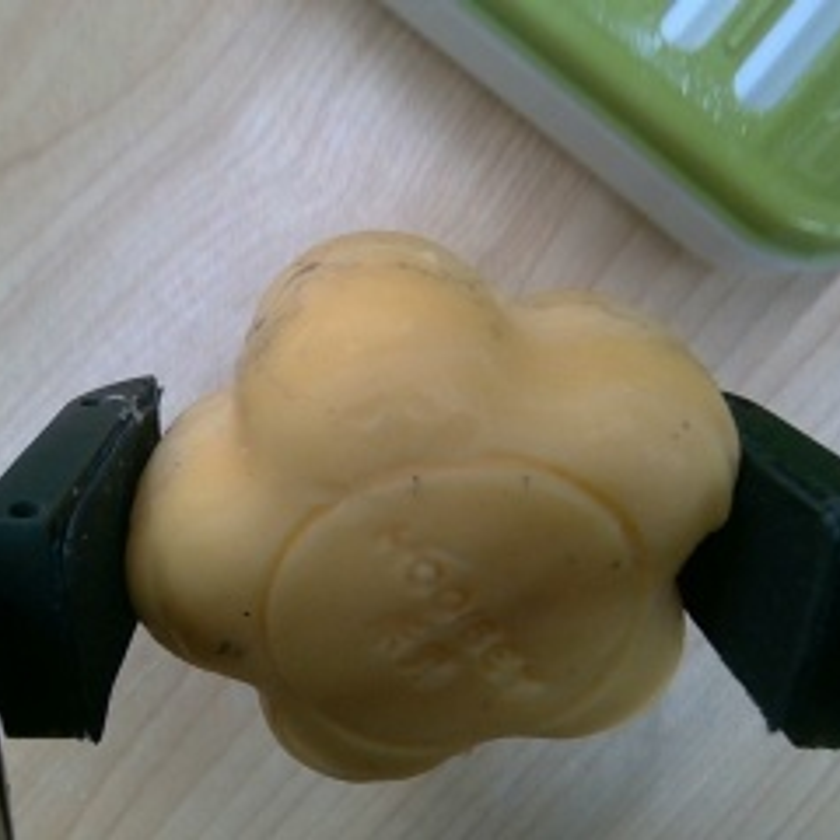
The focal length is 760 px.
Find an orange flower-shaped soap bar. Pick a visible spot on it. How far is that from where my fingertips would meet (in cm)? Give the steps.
Where the fingertips would meet: pixel (393, 433), depth: about 11.2 cm
Orange flower-shaped soap bar: pixel (432, 505), depth: about 6.0 cm
Forward = object depth - fingertip depth = 6.0 - 11.2 = -5.2 cm
Right of the fingertips: about -0.1 cm
Down from the fingertips: about 0.5 cm
Total distance = sqrt(forward^2 + right^2 + down^2) = sqrt((-5.2)^2 + (-0.1)^2 + 0.5^2) = 5.2 cm
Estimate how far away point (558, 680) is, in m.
0.067
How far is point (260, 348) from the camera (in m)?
0.064
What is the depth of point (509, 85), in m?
0.126
